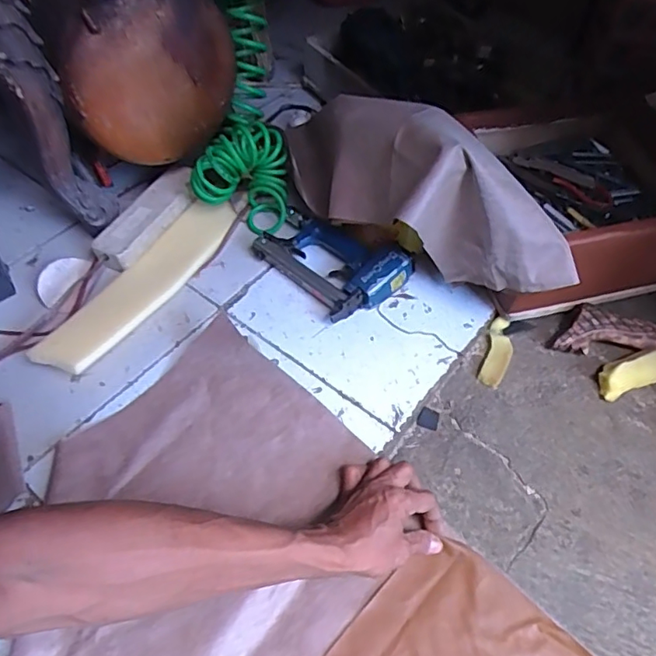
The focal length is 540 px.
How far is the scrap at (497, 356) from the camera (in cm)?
70.5
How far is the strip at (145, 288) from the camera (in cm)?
74.3
